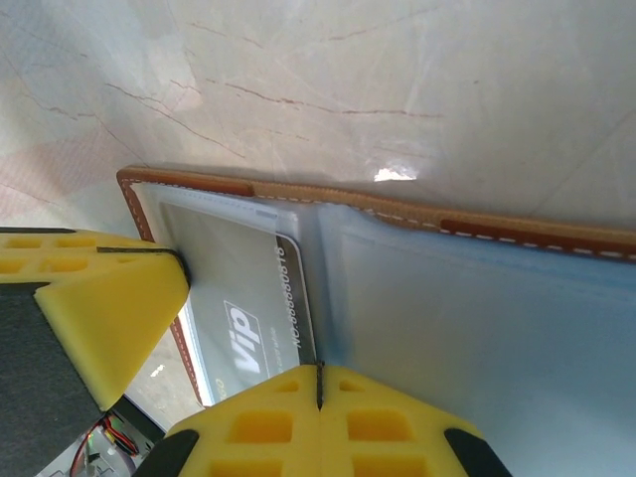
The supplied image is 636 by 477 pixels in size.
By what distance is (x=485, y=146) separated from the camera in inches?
2.26

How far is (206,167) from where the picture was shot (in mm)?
97

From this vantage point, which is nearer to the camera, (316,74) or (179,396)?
(316,74)

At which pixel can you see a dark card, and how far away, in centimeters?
(248, 308), 10.5 centimeters

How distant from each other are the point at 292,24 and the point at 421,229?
41 millimetres

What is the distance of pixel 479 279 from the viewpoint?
0.07 m

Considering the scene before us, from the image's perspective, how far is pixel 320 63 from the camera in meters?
0.07

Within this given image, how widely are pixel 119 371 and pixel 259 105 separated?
2.85 inches

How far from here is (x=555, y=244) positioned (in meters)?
0.06

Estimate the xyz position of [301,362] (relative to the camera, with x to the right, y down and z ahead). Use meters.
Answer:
(-0.003, 0.031, 0.100)

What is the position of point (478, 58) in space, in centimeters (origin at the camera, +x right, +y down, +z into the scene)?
(2.2, -2.4, 5.2)

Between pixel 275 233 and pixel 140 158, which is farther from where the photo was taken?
pixel 140 158

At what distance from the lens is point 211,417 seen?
0.217 feet

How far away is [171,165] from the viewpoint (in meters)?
0.10

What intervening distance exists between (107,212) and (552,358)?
143mm

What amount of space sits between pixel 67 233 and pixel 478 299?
0.12 m

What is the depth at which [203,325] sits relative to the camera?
0.13 metres

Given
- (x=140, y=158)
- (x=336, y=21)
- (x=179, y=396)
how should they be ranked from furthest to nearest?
(x=179, y=396), (x=140, y=158), (x=336, y=21)
